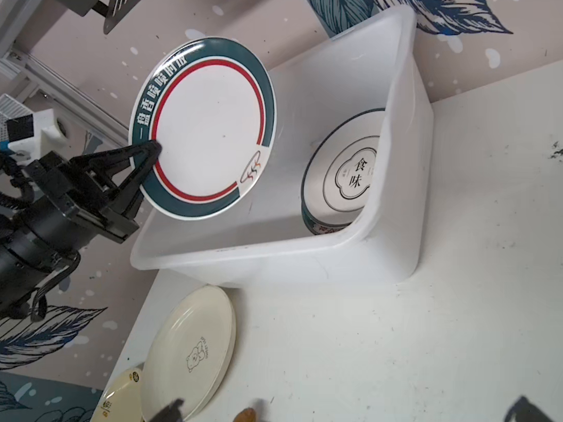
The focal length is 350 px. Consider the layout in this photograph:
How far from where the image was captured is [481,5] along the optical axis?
0.398m

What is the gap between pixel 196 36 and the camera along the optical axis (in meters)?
0.601

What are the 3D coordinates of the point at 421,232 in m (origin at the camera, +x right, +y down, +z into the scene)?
(0.173, 0.025, 0.399)

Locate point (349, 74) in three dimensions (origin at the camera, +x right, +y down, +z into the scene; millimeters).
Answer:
(102, -185, 499)

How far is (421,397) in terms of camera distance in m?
0.310

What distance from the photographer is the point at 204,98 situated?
0.400 m

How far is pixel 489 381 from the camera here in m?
0.275

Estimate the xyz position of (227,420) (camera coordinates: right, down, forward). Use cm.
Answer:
(-6.6, 25.7, 46.8)

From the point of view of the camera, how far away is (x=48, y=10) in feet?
2.124

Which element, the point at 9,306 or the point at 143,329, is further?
the point at 143,329

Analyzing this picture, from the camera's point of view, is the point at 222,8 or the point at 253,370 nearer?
the point at 253,370

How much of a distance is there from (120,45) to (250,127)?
0.434 m

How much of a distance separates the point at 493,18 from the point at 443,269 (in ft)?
1.003

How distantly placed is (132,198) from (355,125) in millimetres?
297

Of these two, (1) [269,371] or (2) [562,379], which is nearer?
(2) [562,379]

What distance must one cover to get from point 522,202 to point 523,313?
0.116 m

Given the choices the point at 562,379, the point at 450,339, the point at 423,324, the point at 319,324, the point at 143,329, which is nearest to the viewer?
the point at 562,379

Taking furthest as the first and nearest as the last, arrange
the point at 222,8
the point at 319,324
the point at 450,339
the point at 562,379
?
1. the point at 222,8
2. the point at 319,324
3. the point at 450,339
4. the point at 562,379

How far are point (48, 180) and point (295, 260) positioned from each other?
234 millimetres

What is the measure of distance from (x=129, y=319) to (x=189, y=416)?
1.284 ft

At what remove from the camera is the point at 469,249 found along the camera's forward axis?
34.8cm

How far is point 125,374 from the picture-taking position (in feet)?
2.179

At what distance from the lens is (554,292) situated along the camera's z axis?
27.1 cm
